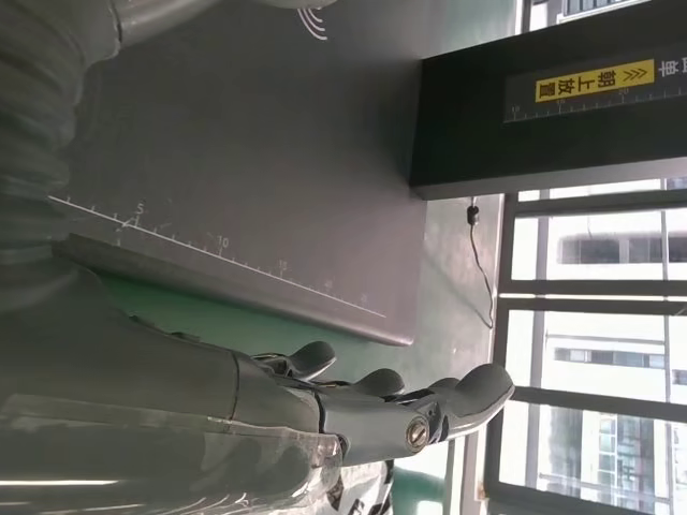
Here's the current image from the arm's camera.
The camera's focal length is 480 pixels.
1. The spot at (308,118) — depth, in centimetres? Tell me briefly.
The spot at (308,118) sits 34.0 cm from the camera.
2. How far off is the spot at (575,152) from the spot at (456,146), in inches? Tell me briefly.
As the crow flies, the spot at (456,146) to the spot at (575,152) is 4.3 in.
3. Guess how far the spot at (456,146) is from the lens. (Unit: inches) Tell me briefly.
The spot at (456,146) has a depth from the camera of 17.7 in.
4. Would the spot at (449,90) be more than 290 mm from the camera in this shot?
yes
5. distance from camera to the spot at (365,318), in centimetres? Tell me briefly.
From where the picture was taken, the spot at (365,318) is about 40.2 cm away.
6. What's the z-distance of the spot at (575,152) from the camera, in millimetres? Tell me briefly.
Along the camera's viewing axis, the spot at (575,152) is 381 mm out.
